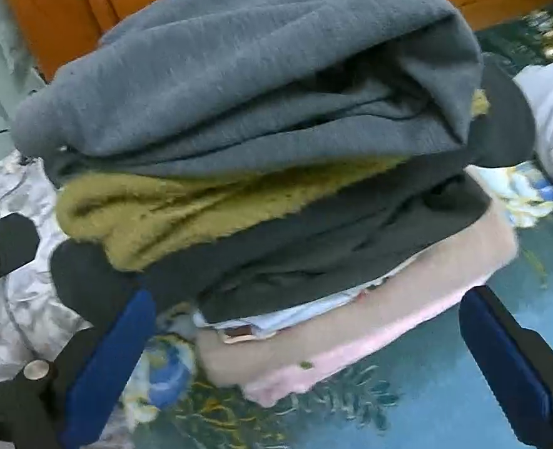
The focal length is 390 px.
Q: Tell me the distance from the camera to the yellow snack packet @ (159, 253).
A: no yellow snack packet visible
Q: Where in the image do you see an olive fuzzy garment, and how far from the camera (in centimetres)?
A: (181, 207), 18.9 centimetres
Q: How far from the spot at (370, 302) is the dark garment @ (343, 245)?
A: 8.8 centimetres
